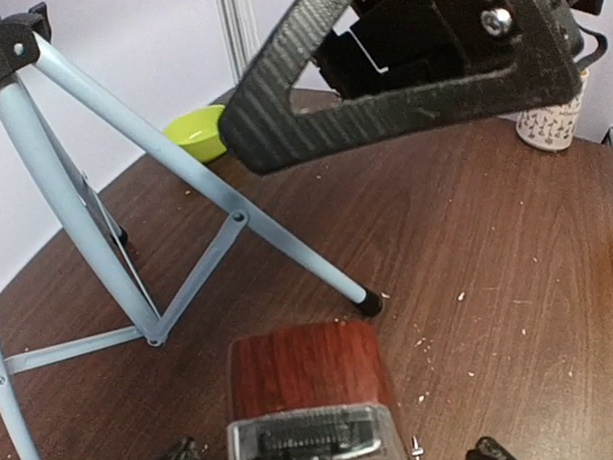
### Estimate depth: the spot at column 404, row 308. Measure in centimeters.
Approximately 32.5 centimeters

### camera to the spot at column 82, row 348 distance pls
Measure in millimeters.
Approximately 239 millimeters

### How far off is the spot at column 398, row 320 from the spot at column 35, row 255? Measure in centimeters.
Approximately 48.1 centimeters

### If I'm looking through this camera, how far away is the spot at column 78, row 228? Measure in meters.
Approximately 0.215 meters

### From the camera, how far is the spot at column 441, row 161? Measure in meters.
Approximately 0.477 meters

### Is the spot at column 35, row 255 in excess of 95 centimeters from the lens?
No

